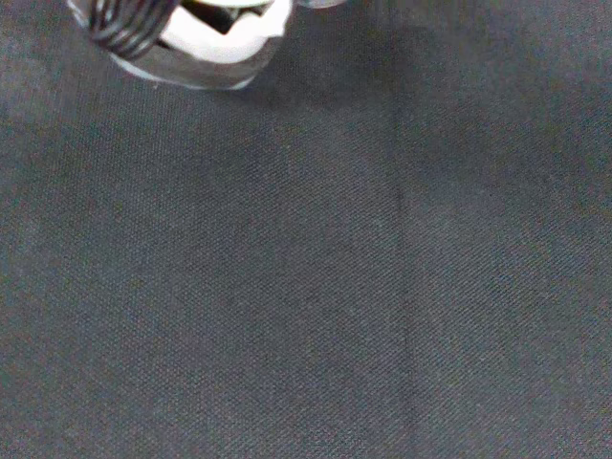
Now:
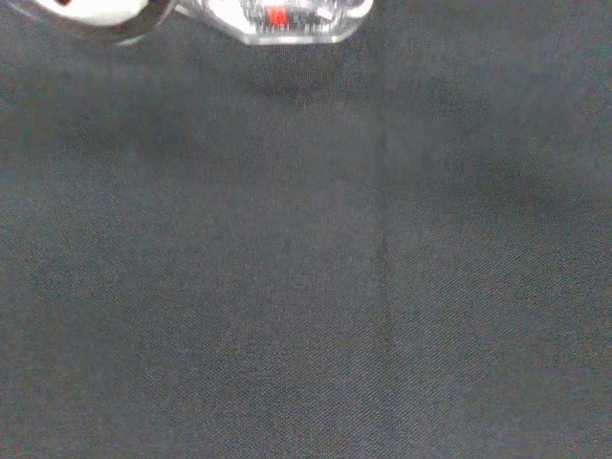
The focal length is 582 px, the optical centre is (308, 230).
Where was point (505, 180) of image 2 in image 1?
[568, 245]
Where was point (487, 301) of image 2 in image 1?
[552, 428]
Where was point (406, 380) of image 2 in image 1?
out of view
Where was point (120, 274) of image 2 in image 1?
[8, 424]
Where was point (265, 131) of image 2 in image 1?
[230, 190]
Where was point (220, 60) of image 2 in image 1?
[166, 90]
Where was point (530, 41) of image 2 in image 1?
[589, 49]
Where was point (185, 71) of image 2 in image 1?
[115, 107]
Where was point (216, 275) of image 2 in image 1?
[156, 416]
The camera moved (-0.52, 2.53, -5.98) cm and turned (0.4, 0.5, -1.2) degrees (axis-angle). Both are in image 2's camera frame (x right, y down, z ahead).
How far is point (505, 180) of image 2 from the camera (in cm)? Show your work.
Match in image 1: (568, 245)
Lens distortion: small
Without the rotation = (568, 245) rotated by (-0.4, -0.5, 1.2) degrees = (562, 254)
Parallax in y = 254 - 180 = 74 px
Pixels from centre = 254 - 230 = 24 px
Depth = (focal length * move down - pixels from centre * move ahead) / parallax = (582 * 2.53 - 24 * (-5.98)) / 74 = (1472.46 - (-143.52)) / 74 = 1615.98 / 74 = 21.8 cm
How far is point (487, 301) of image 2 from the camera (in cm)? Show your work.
Match in image 1: (552, 428)
Lens distortion: small
Without the rotation = (552, 428) rotated by (-0.4, -0.5, 1.2) degrees = (542, 437)
Parallax in y = 437 - 301 = 136 px
Pixels from centre = 437 - 230 = 207 px
Depth = (focal length * move down - pixels from centre * move ahead) / parallax = (582 * 2.53 - 207 * (-5.98)) / 136 = (1472.46 - (-1237.86)) / 136 = 2710.32 / 136 = 19.9 cm
